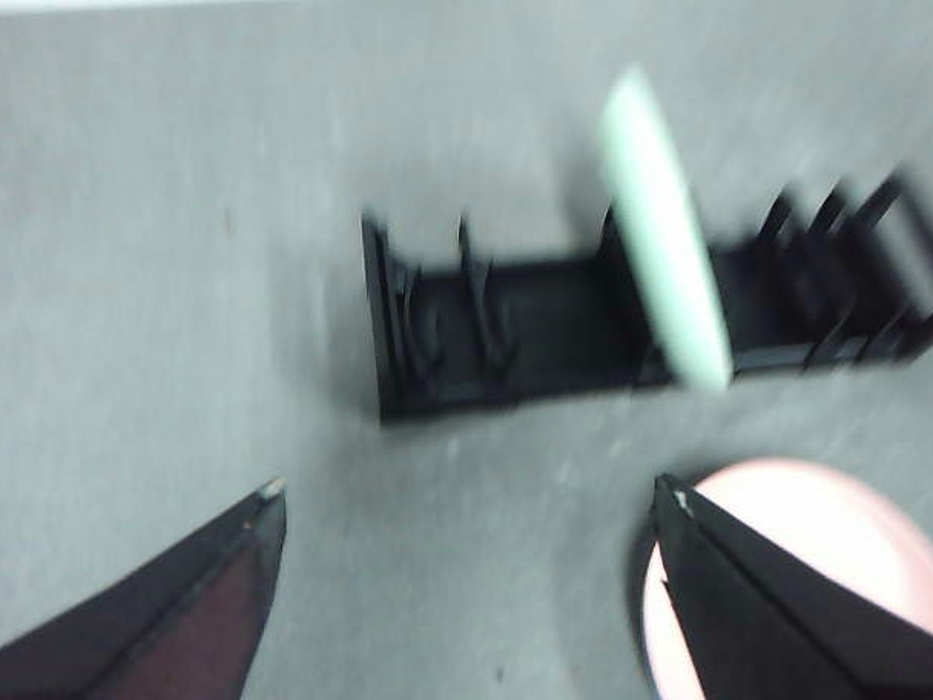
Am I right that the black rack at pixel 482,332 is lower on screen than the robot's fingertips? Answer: no
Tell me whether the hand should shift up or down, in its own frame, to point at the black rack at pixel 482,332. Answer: down
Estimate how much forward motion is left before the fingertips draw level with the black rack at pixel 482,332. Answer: 334 millimeters
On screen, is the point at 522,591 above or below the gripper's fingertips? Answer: below
